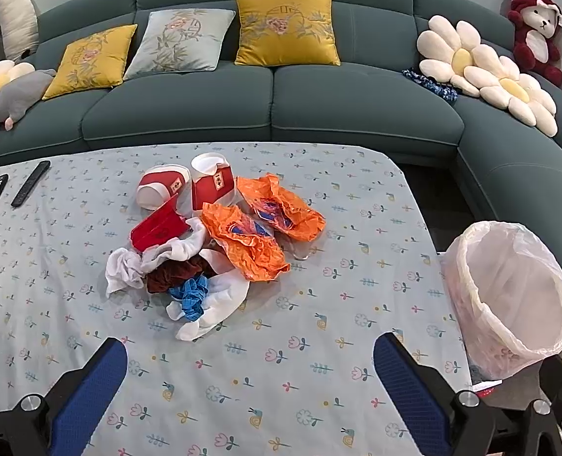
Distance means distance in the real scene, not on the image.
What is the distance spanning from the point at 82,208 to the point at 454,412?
22.78 inches

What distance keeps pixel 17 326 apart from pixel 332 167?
0.593 m

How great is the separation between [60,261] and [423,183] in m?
1.346

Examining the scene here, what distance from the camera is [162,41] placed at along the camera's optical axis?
40.55 inches

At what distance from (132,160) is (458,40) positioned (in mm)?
1549

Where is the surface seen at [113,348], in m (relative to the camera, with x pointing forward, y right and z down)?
(0.092, -0.060, 0.044)

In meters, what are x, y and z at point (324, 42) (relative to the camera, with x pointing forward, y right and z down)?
(1.078, 0.197, -0.766)

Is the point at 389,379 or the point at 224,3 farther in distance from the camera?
the point at 224,3

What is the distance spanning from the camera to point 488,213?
757 mm

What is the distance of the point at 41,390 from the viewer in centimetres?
23.9

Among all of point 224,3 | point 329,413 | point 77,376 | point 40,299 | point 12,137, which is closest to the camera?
point 77,376

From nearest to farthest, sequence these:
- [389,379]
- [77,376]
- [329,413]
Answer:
[77,376], [389,379], [329,413]

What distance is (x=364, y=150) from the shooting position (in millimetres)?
606

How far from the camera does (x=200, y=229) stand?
1.153 feet

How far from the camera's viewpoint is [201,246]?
34.4 centimetres

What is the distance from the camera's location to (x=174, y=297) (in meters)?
0.337

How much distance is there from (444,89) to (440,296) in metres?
1.061

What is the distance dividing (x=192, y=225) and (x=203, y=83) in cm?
81.5

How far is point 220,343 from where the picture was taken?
0.315m

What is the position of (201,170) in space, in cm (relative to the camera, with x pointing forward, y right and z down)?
(40.0, -10.7, -8.0)

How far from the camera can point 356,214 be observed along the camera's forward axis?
466 millimetres

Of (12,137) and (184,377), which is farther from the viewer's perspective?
(12,137)

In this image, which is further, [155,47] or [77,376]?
[155,47]
